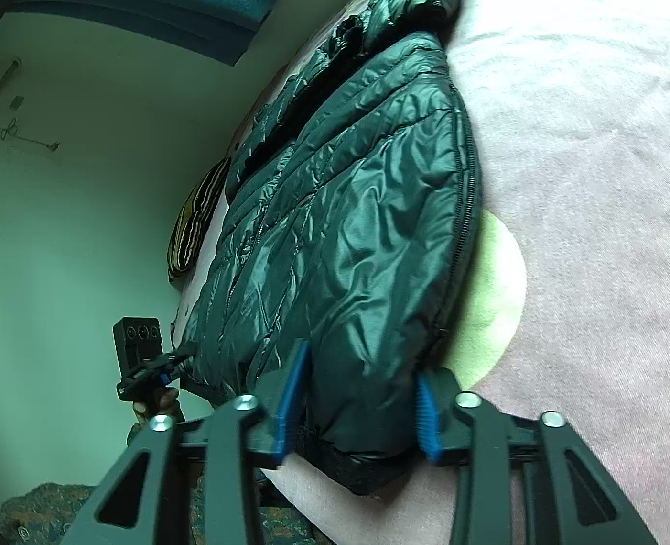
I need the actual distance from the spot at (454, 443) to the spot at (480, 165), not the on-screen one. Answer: roughly 124 mm
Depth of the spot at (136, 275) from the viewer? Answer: roughly 1021 mm
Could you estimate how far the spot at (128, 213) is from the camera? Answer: roughly 1010 mm
